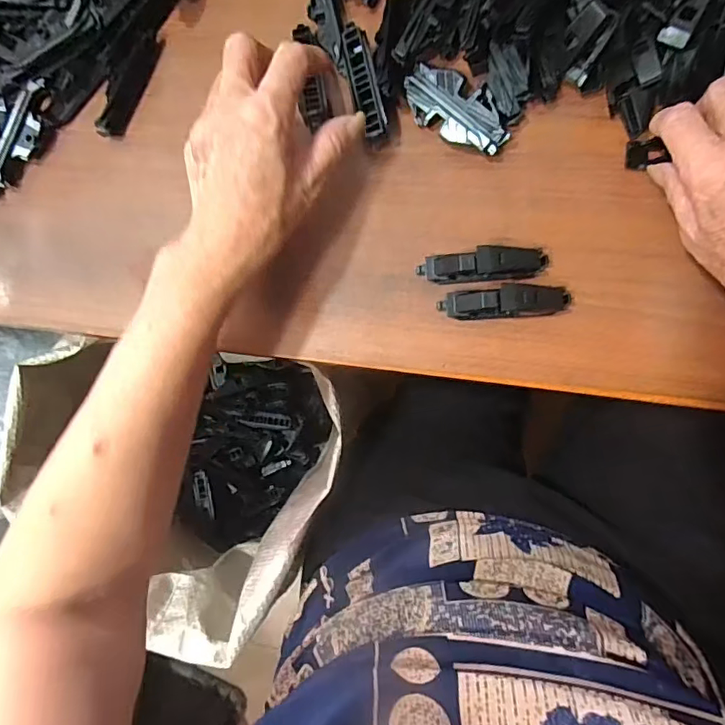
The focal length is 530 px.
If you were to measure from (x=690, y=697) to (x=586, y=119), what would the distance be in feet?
1.13

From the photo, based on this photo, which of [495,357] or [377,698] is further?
[495,357]

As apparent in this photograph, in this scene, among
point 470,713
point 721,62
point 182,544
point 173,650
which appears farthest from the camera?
point 182,544

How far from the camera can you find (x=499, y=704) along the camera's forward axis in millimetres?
252

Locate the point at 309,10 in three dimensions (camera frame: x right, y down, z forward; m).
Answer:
(-0.038, -0.251, 0.374)

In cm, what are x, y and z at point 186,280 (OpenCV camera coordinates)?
(-9.5, -4.5, 28.4)

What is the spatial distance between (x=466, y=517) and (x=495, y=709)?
176 millimetres

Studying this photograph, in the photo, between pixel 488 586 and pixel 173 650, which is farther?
pixel 173 650

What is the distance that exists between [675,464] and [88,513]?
426 millimetres

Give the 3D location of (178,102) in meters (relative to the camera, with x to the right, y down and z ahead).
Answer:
(-0.137, -0.194, 0.392)

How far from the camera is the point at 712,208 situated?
0.929ft

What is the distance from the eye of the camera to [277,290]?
368mm

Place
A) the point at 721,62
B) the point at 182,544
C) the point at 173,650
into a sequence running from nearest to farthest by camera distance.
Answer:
the point at 721,62 → the point at 173,650 → the point at 182,544

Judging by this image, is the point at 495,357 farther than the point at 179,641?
No

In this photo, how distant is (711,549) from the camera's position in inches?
16.61

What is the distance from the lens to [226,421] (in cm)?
66.9

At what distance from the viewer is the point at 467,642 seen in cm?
27.9

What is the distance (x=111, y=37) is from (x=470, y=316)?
33.0 cm

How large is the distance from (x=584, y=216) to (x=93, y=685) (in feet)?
1.24

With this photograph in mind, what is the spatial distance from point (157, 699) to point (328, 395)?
0.63 m

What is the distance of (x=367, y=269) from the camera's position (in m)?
0.36

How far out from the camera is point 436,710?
248 millimetres

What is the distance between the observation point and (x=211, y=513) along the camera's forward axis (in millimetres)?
646
